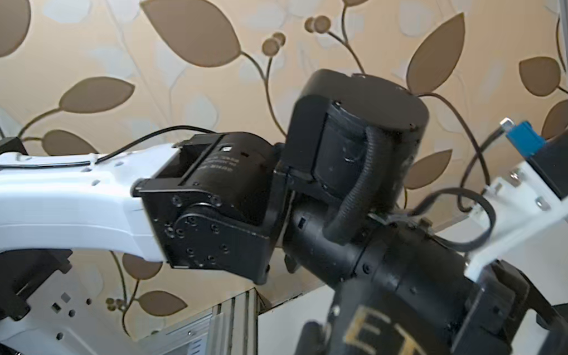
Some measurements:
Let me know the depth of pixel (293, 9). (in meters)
0.600 meters
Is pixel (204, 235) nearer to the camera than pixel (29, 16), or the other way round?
Pixel (204, 235)
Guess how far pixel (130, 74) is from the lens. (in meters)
0.644 meters
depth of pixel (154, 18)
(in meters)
0.606 meters
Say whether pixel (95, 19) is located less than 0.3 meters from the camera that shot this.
Nope
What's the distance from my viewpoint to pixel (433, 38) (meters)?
0.619 meters
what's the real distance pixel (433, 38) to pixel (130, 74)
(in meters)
0.528 meters
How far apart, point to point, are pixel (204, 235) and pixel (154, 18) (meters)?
0.483 meters
